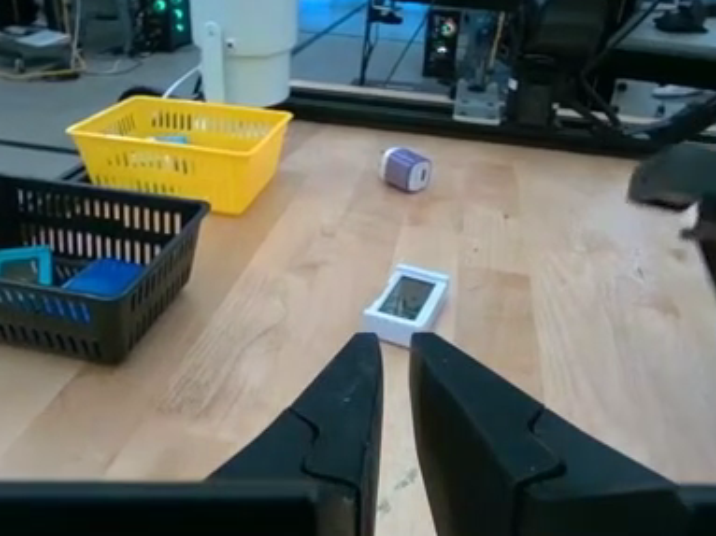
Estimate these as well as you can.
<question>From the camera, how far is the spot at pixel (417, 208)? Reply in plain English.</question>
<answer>Around 0.506 m.</answer>
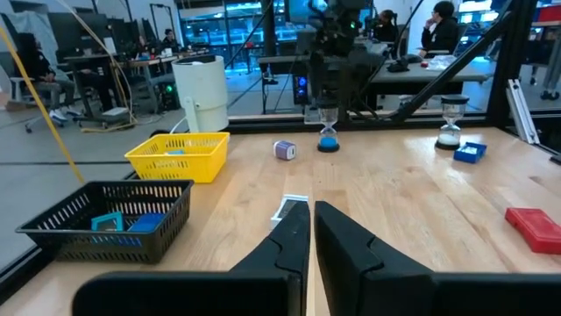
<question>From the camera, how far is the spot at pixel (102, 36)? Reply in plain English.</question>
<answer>Around 3.467 m.</answer>
